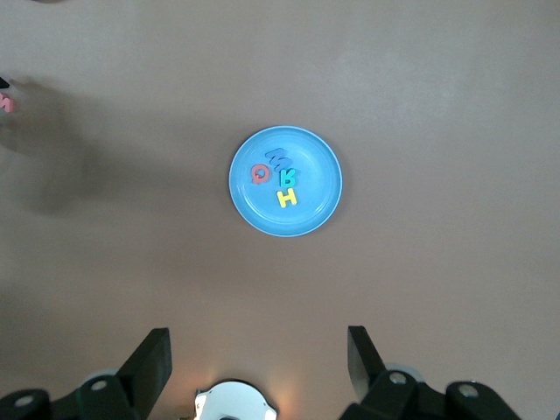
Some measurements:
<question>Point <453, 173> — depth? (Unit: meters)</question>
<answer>0.585</answer>
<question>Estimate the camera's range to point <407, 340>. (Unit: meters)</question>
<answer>0.687</answer>
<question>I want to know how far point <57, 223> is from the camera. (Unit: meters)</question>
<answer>0.680</answer>
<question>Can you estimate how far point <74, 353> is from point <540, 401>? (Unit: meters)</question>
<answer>1.018</answer>
